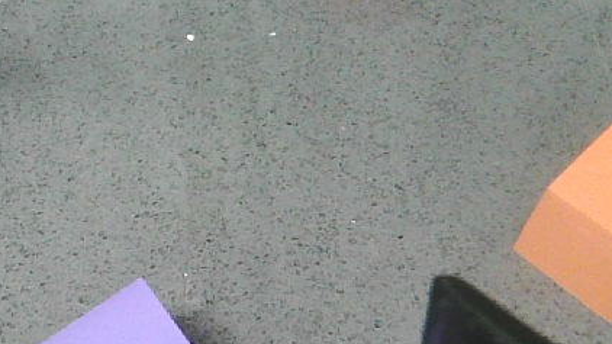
Input: Compared with the spot now at the image centre, does the orange cube @ column 598, row 230 slip out of the picture earlier or later when the camera turns right?
Output: later
Input: In a vertically flipped version of this photo, is the orange cube @ column 598, row 230 on the left or right?
Output: right
